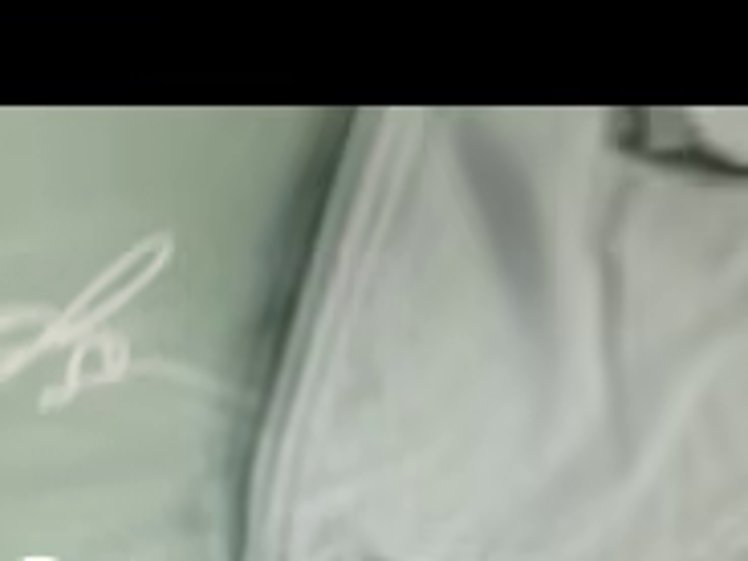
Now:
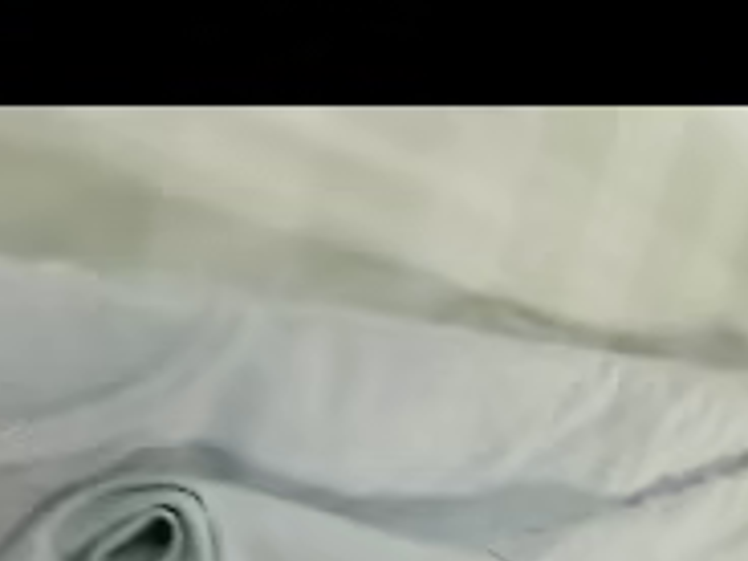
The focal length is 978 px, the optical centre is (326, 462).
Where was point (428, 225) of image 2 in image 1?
out of view
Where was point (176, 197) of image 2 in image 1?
out of view
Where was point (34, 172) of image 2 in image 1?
out of view
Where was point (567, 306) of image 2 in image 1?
out of view
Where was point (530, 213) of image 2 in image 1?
out of view
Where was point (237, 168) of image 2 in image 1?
out of view
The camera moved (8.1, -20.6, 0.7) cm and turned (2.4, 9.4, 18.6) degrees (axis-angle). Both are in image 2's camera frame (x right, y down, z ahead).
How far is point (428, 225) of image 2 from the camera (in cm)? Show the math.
Match in image 1: out of view, so can't triangulate
Estimated depth ≈ 26.0 cm
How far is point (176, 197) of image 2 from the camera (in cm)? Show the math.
Match in image 1: out of view, so can't triangulate
Estimated depth ≈ 20.4 cm
